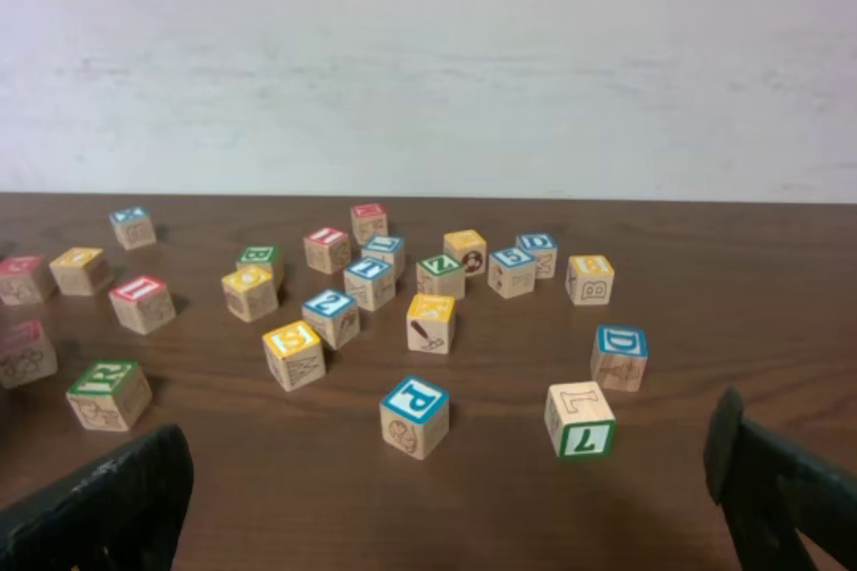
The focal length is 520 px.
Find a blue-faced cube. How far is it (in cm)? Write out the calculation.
Position in the image: (415, 405)
Edges: (382, 400), (446, 432)
Span in pixels = √((446 - 382)² + (432 - 400)²) = 72 px
Actual span ≈ 4.2 cm
Distance from the camera = focal length · actual span / span in pixels = 520 · 4.2 / 72 = 30.3 cm
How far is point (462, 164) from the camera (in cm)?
59.7
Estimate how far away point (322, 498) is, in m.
0.27
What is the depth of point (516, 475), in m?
0.28
